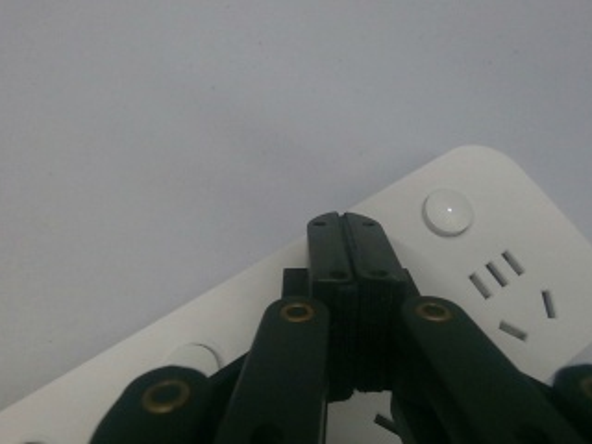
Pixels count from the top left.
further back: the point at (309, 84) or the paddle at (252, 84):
Can't see any paddle
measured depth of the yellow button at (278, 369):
No yellow button visible
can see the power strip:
Yes
